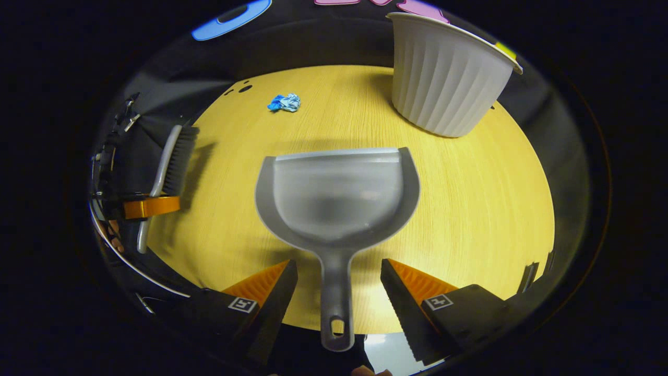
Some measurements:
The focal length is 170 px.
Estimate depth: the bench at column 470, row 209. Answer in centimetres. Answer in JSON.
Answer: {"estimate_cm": 18.1}
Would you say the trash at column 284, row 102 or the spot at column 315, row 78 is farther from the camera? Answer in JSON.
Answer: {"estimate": "spot at column 315, row 78"}
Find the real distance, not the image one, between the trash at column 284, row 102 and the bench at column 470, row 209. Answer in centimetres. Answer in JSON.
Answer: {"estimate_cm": 40.2}
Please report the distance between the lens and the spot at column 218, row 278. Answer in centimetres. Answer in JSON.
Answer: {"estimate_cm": 17.3}
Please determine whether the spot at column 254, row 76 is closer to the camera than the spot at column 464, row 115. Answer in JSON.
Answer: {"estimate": false}
